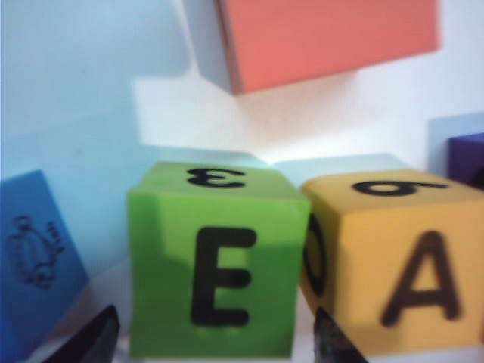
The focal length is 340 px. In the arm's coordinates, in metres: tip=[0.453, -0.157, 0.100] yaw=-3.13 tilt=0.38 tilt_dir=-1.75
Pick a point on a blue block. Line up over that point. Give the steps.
Blue block: at (42, 279)
Where the gripper would land: (215, 312)
Error right in the picture ≈ -0.058 m
Error up in the picture ≈ 0.001 m
Picture right, in the arm's axes = (cos(yaw), sin(yaw)) = (cos(-3.13), sin(-3.13)) = (-1.000, -0.012)
Picture up, in the arm's axes = (-sin(yaw), cos(yaw)) = (0.012, -1.000)
Move = error right × picture right + error up × picture up = -0.058 × (-1.000, -0.012) + 0.001 × (0.012, -1.000) = (0.058, 0.000) m
Target = tip + move = (0.453, -0.157) + (0.058, 0.000) = (0.511, -0.157) m
Length of the move = √(0.058² + 0.000²) = 0.058 m
Lined up already (within 0.02 m)? 0.058 ≥ 0.02, so no
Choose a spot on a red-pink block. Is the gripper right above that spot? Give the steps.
Red-pink block: at (280, 41)
Where the gripper would land: (215, 312)
Error right in the picture ≈ 0.015 m
Error up in the picture ≈ 0.073 m
Picture right, in the arm's axes = (cos(yaw), sin(yaw)) = (cos(-3.13), sin(-3.13)) = (-1.000, -0.012)
Picture up, in the arm's axes = (-sin(yaw), cos(yaw)) = (0.012, -1.000)
Move = error right × picture right + error up × picture up = 0.015 × (-1.000, -0.012) + 0.073 × (0.012, -1.000) = (-0.014, -0.073) m
Target = tip + move = (0.453, -0.157) + (-0.014, -0.073) = (0.439, -0.230) m
Length of the move = √((-0.014)² + (-0.073)²) = 0.074 m
Lined up (within 0.02 m)? 0.074 ≥ 0.02, so no
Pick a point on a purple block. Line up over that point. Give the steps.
Purple block: at (466, 149)
Where the gripper would land: (215, 312)
Error right in the picture ≈ 0.097 m
Error up in the picture ≈ 0.048 m
Picture right, in the arm's axes = (cos(yaw), sin(yaw)) = (cos(-3.13), sin(-3.13)) = (-1.000, -0.012)
Picture up, in the arm's axes = (-sin(yaw), cos(yaw)) = (0.012, -1.000)
Move = error right × picture right + error up × picture up = 0.097 × (-1.000, -0.012) + 0.048 × (0.012, -1.000) = (-0.096, -0.049) m
Target = tip + move = (0.453, -0.157) + (-0.096, -0.049) = (0.357, -0.206) m
Length of the move = √((-0.096)² + (-0.049)²) = 0.108 m
Lined up already (within 0.02 m)? 0.108 ≥ 0.02, so no
